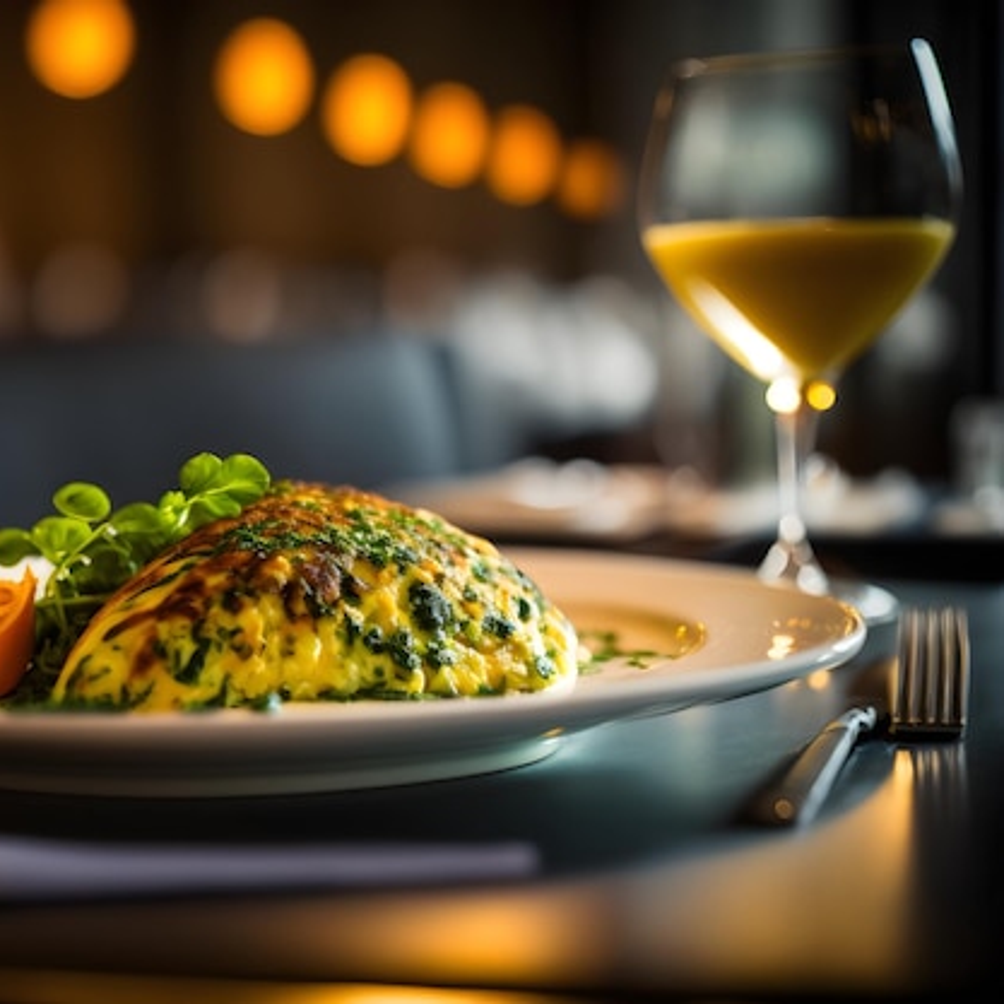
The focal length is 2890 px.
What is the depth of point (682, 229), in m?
0.93
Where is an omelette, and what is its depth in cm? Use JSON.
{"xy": [321, 612], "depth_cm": 64.1}
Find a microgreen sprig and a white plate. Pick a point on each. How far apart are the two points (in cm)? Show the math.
Microgreen sprig: at (116, 542), depth ~ 71.2 cm
White plate: at (251, 742), depth ~ 56.9 cm
Difference across the image ~ 5.0 cm
Depth difference = 71.2 - 56.9 = 14.3 cm
Total distance = sqrt(difference across the image**2 + depth difference**2) = sqrt(5.0**2 + 14.3**2) = 15.1 cm
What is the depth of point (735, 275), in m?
0.93
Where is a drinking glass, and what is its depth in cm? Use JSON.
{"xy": [798, 232], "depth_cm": 91.1}
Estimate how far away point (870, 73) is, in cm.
87.9
